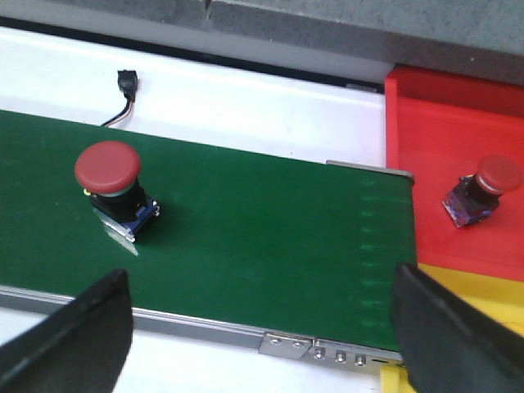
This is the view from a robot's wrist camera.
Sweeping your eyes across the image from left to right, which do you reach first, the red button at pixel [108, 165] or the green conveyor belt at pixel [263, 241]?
The red button.
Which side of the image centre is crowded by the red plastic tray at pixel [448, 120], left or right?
Right.
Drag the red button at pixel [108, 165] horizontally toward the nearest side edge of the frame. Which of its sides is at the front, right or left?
Left.
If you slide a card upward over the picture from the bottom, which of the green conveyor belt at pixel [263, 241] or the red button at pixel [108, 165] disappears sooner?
The green conveyor belt.
